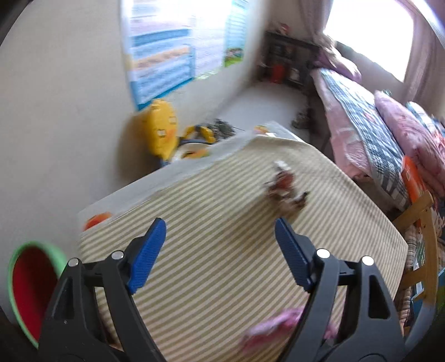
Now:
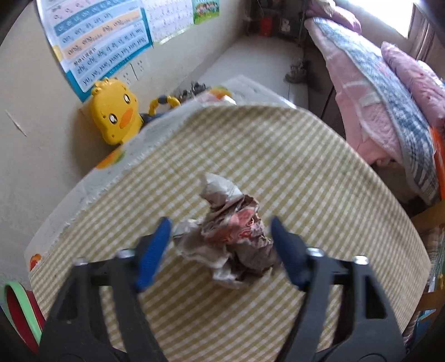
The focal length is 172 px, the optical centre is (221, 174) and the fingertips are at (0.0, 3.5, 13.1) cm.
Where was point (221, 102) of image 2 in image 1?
[266, 135]
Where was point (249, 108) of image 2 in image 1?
[283, 140]
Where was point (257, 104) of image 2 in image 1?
[286, 138]
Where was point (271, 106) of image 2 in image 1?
[294, 140]
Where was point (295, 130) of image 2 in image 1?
[306, 155]
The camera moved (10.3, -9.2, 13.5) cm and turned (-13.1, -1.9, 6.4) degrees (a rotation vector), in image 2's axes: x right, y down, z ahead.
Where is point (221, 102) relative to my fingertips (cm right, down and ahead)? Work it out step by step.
Same point in image 1: (266, 135)
Lens distortion: too large to triangulate
Estimated depth ≈ 21.4 cm
Right of the camera ≈ 0.0 cm
Down from the camera ≈ -9.6 cm
From the fingertips = (right, down, depth) − fingertips = (0.0, -9.6, 21.4) − (0.0, 3.5, 13.1) = (0.0, -13.1, 8.3) cm
Between the fingers? no
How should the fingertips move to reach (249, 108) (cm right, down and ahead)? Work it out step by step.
Same point in image 1: (283, 140)
Lens distortion: too large to triangulate
Estimated depth ≈ 20.8 cm
Right of the camera ≈ 3.7 cm
Down from the camera ≈ -8.5 cm
From the fingertips = (right, down, depth) − fingertips = (3.7, -8.5, 20.8) − (0.0, 3.5, 13.1) = (3.7, -12.0, 7.7) cm
Between the fingers? no
